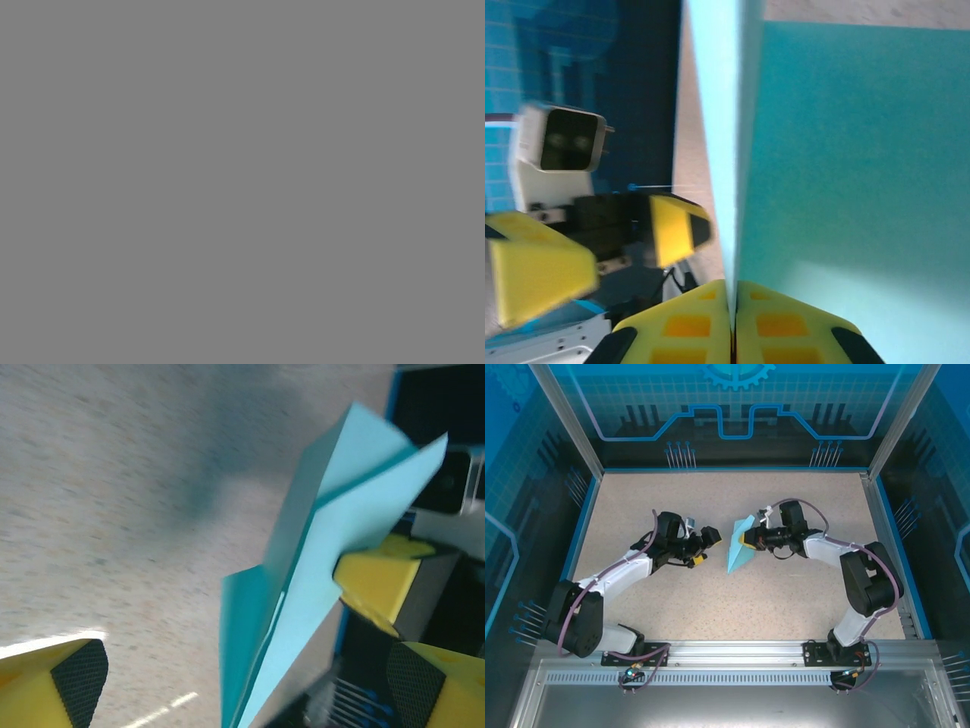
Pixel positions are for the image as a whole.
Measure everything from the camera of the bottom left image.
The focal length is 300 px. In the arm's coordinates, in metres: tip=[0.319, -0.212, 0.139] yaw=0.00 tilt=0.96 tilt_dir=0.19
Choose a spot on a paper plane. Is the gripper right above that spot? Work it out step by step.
Paper plane: pixel (333, 538)
Where the gripper would land: (61, 564)
Offset right in the picture ≈ 0.078 m
Offset up in the picture ≈ 0.019 m
Picture right, in the arm's axes = (cos(yaw), sin(yaw)) = (cos(0.00), sin(0.00)) = (1.000, 0.000)
Picture up, in the arm's axes = (-sin(yaw), cos(yaw)) = (0.000, 1.000)
Move = offset right × picture right + offset up × picture up = 0.078 × (1.000, 0.000) + 0.019 × (0.000, 1.000) = (0.078, 0.019) m
Target = tip + move = (0.319, -0.212) + (0.078, 0.019) = (0.397, -0.193) m
Distance to move = √(0.078² + 0.019²) = 0.080 m
Lined up (within 0.02 m)? 0.080 ≥ 0.02, so no
